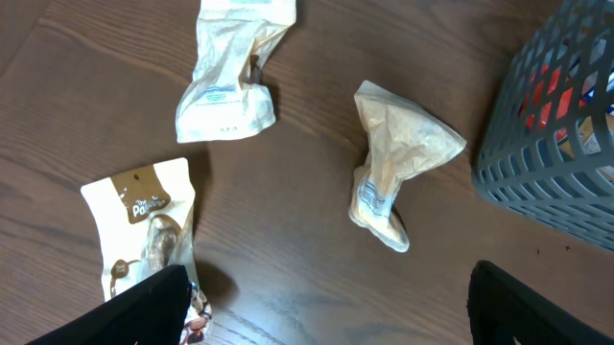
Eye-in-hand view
the point at (454, 22) camera depth (cm) ... 45.7
the point at (321, 90) depth value (cm) ... 43.5
the point at (348, 112) camera distance (cm) ... 42.9
the point at (306, 239) camera distance (cm) ... 39.5
dist the point at (306, 239) to the point at (497, 80) (cm) ... 34.9
the point at (554, 97) → the point at (348, 112) length (cm) ... 22.8
distance from camera to the point at (524, 234) (cm) ... 39.7
line length the point at (524, 234) to the point at (321, 90) (cm) ... 32.6
